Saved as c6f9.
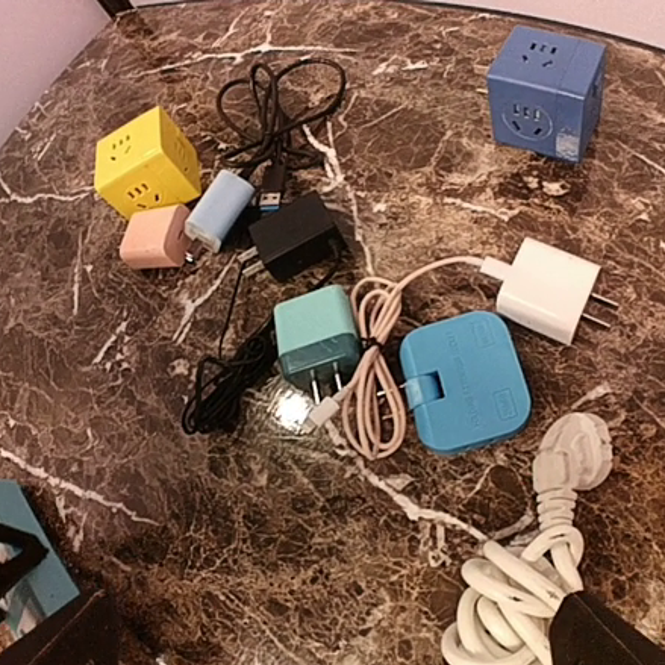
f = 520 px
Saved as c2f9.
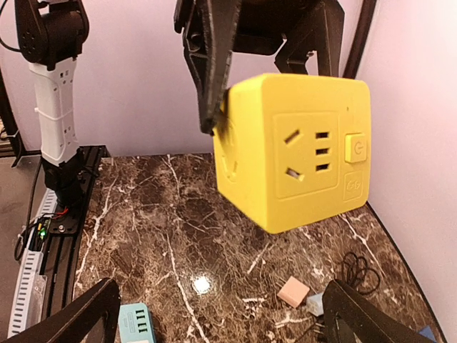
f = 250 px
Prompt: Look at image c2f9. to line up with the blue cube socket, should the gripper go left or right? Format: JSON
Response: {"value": "left"}

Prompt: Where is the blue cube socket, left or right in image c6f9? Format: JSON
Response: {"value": "right"}

